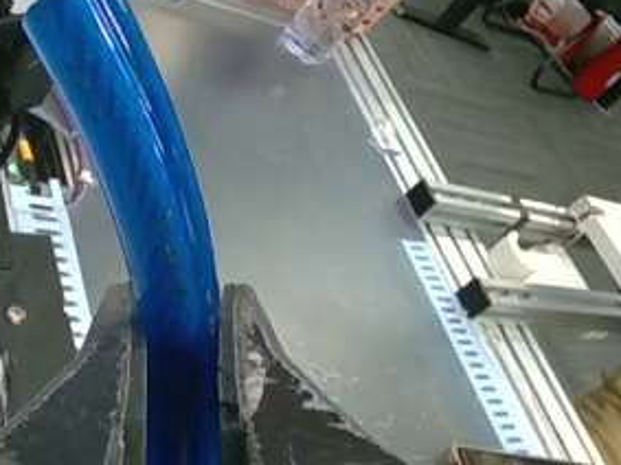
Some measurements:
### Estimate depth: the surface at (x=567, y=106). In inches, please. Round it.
about 158 inches

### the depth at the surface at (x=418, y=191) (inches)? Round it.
about 33 inches

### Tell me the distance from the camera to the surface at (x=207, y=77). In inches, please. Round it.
about 30 inches

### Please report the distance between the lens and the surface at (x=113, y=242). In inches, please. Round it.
about 22 inches

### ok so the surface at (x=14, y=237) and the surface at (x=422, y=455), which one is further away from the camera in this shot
the surface at (x=422, y=455)

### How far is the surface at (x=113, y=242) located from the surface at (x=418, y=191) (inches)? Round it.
about 14 inches

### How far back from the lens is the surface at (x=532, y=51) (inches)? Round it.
about 166 inches

